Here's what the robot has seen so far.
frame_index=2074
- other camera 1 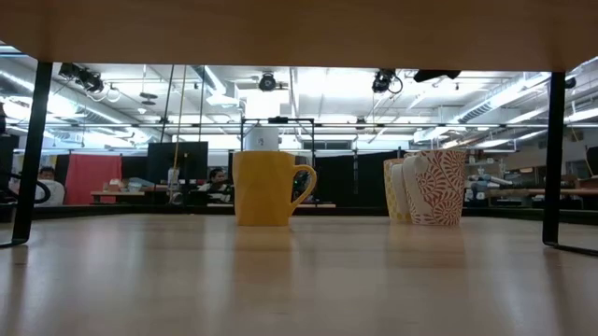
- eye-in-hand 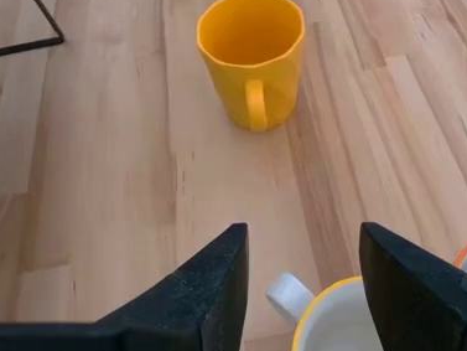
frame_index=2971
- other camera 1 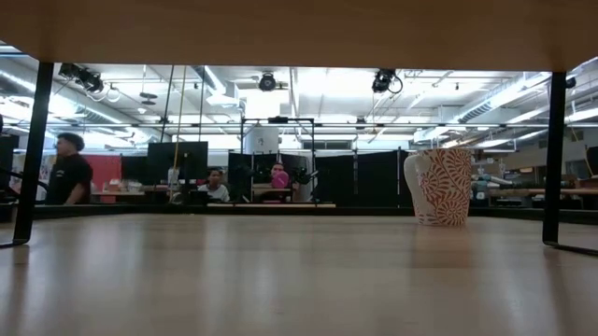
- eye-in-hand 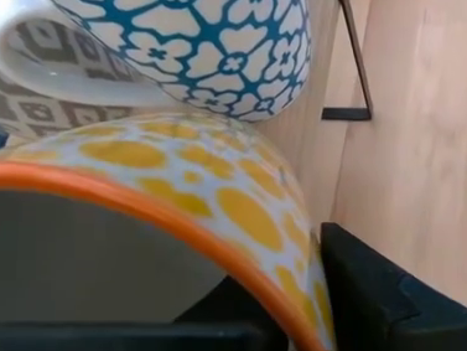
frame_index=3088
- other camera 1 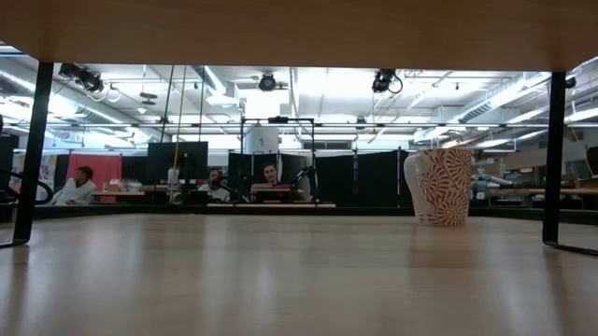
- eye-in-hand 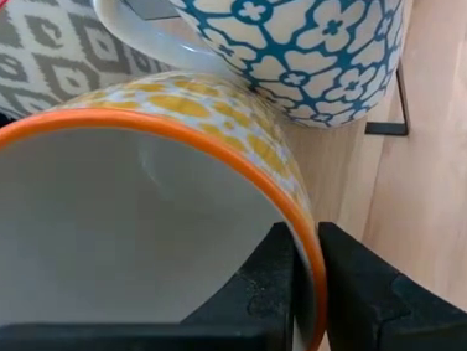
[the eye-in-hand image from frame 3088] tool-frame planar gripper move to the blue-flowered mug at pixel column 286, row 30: Left 0.01 m, up 0.05 m.
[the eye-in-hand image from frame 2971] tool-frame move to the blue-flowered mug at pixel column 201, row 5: Left 0.03 m, up 0.06 m, forward 0.03 m.
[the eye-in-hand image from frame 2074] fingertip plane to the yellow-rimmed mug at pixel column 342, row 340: 0.14 m.
